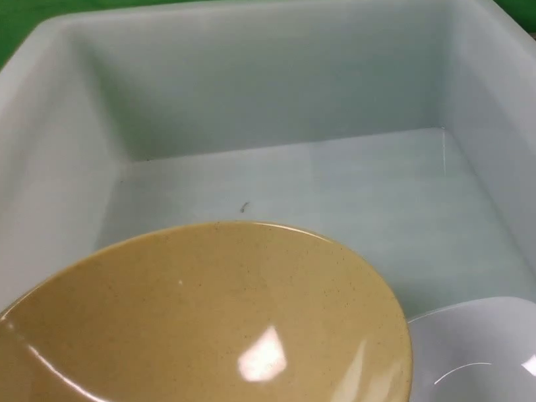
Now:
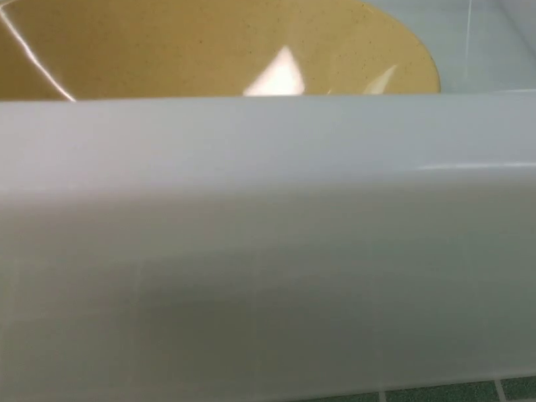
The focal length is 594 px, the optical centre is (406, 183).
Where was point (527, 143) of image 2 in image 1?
out of view
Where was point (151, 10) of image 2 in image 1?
[155, 269]
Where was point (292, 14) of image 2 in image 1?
[279, 255]
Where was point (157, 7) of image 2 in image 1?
[160, 265]
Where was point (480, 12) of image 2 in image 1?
[454, 175]
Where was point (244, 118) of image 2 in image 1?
out of view
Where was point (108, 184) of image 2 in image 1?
out of view
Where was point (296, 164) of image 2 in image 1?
out of view
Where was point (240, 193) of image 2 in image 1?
out of view
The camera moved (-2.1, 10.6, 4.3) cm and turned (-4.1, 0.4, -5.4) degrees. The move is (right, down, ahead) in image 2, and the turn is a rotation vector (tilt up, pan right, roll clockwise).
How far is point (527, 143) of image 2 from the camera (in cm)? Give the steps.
In image 1: out of view, so can't triangulate
Estimated depth ≈ 12.8 cm
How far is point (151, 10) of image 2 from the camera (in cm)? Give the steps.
In image 1: (155, 269)
Lens distortion: small
Corrected for the turn = (155, 269) rotated by (4.1, -0.4, 5.4) degrees = (147, 202)
Disparity in y = 202 - 10 = 192 px
Pixels from centre = 202 - 183 = 19 px
Depth = (focal length * move down - pixels from centre * move ahead) / disparity = (594 * 10.6 - 19 * 4.3) / 192 = (6296.4 - 81.7) / 192 = 6214.7 / 192 = 32.4 cm
